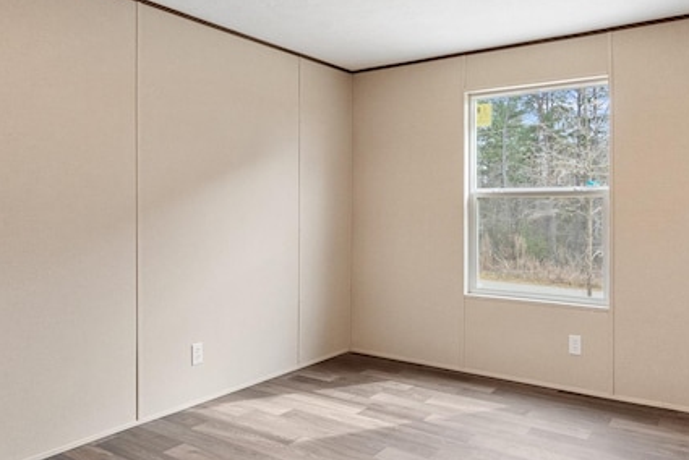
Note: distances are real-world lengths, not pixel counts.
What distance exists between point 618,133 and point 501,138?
2.72 feet

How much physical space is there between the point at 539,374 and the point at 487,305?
0.59 metres

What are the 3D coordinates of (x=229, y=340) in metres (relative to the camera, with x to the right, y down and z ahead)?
(-0.76, 0.74, 3.80)

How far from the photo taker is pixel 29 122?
2.74 m

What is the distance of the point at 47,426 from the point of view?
9.33ft

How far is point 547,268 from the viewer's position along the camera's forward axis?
396 centimetres

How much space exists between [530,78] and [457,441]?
96.6 inches

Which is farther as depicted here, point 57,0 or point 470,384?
point 470,384

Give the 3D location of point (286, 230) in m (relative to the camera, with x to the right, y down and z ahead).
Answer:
(-0.43, 0.01, 4.25)

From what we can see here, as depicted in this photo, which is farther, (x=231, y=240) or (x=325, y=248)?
(x=325, y=248)

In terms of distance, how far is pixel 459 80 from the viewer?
424 cm

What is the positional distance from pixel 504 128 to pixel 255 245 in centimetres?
200

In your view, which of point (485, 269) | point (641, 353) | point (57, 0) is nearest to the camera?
point (57, 0)

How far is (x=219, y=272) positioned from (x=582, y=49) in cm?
280

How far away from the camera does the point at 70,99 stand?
2.90 metres

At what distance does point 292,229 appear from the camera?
14.2ft

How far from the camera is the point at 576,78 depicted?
12.2 feet

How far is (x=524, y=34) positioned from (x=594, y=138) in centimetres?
84

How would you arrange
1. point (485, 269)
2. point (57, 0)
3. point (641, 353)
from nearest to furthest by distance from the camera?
1. point (57, 0)
2. point (641, 353)
3. point (485, 269)

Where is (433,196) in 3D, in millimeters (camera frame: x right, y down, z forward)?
(698, -259, 4397)

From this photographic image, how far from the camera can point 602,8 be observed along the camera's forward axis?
325 centimetres

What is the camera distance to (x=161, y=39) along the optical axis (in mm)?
3322
